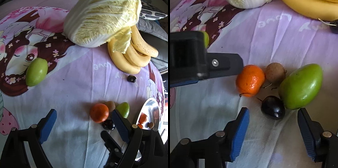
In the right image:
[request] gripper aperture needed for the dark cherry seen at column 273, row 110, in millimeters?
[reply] about 27 mm
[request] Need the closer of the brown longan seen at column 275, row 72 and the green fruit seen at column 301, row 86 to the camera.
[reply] the green fruit
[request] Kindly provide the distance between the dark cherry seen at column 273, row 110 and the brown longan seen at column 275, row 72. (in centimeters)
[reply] about 4.1 cm
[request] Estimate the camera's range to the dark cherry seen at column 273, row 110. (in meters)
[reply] about 0.122 m
